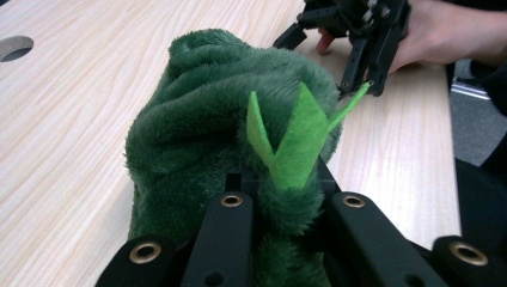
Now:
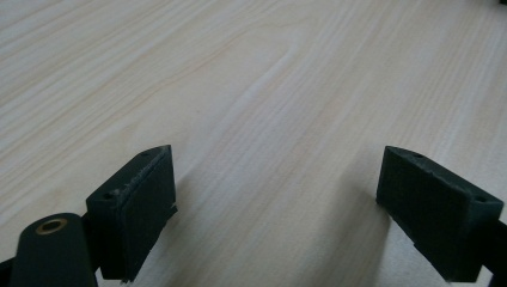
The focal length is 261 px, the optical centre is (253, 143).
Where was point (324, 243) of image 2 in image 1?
out of view
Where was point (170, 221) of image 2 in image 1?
out of view
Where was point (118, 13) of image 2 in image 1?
[66, 187]
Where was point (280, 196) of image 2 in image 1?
out of view
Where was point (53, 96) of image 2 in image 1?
[38, 270]
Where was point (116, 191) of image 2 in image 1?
on the gripper
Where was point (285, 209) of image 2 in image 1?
out of view
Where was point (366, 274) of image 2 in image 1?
out of view
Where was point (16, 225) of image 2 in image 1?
out of view
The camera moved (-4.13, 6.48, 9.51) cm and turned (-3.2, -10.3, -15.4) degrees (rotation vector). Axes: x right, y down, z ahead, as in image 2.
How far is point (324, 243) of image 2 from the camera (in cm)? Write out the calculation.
In image 1: out of view, so can't triangulate
Estimated depth ≈ 9.5 cm
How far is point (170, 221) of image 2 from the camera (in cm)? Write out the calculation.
In image 1: out of view, so can't triangulate
Estimated depth ≈ 9.8 cm
